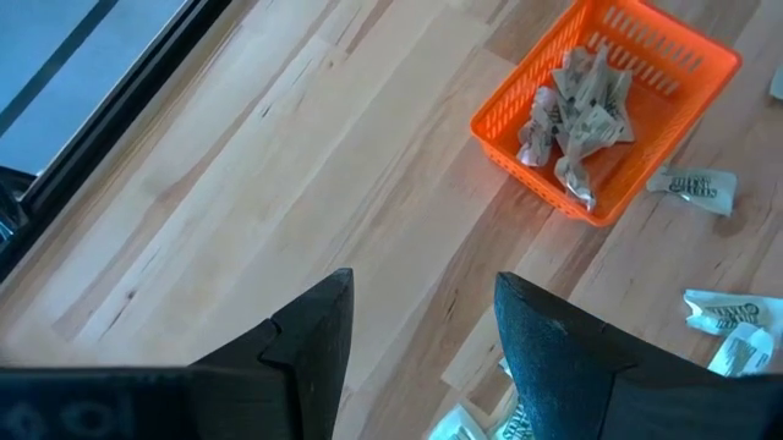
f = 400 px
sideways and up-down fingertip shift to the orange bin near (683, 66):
right by 20.1 centimeters and up by 6.5 centimeters
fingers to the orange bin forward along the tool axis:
21.4 centimeters
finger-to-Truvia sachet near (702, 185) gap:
29.7 centimeters
